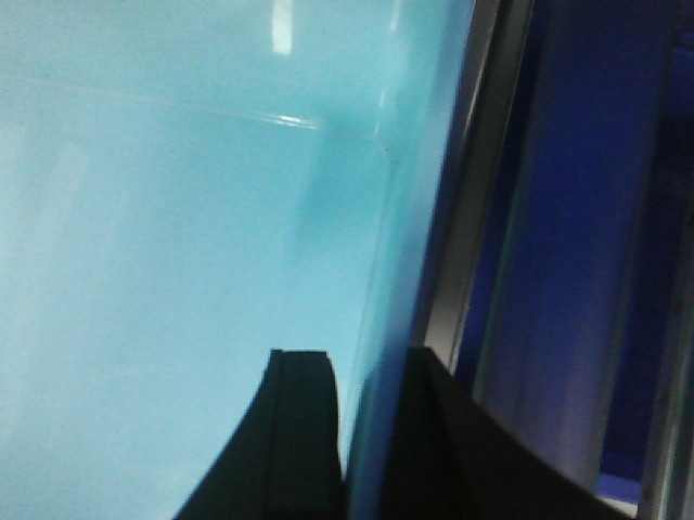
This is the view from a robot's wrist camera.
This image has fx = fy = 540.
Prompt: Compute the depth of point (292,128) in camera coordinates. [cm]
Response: It's about 20.6 centimeters away.

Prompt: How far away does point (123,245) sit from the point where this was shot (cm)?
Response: 19.9 centimeters or so.

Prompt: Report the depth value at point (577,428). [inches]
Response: Somewhere near 6.7 inches.

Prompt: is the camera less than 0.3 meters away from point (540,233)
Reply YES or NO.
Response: YES

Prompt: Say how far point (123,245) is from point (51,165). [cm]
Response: Just about 4.2 centimeters.

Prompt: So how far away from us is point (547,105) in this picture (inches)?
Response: About 7.8 inches from the camera.

